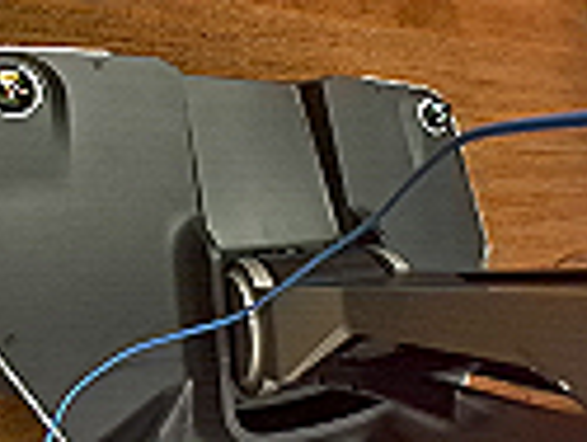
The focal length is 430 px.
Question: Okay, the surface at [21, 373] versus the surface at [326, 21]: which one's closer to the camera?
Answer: The surface at [21, 373].

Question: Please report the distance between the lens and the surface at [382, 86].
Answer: 62.9 cm.

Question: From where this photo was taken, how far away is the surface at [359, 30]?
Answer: 90.4 cm.

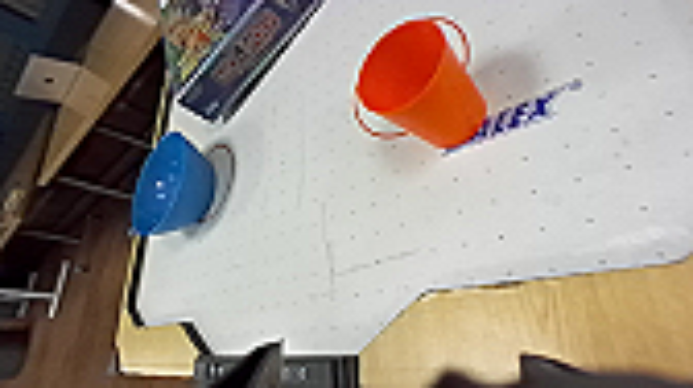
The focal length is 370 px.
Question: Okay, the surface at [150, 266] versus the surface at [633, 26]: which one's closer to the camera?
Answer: The surface at [633, 26].

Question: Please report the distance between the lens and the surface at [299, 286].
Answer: 36.5 cm.

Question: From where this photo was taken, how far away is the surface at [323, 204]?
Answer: 37.6 cm.

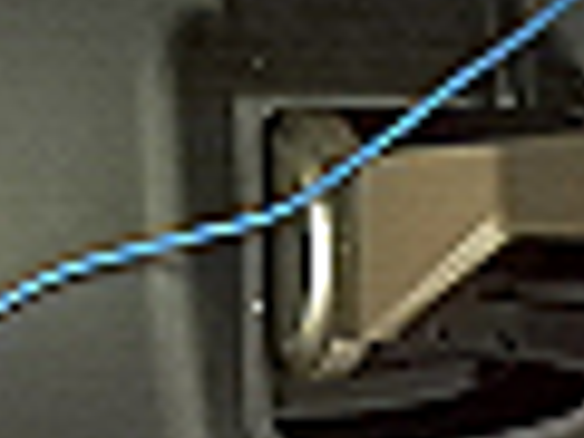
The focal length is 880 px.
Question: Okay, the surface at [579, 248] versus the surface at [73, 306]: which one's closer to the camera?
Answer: The surface at [579, 248].

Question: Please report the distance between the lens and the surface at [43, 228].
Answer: 41.9 cm.

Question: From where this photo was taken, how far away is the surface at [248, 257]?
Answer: 42.6 cm.

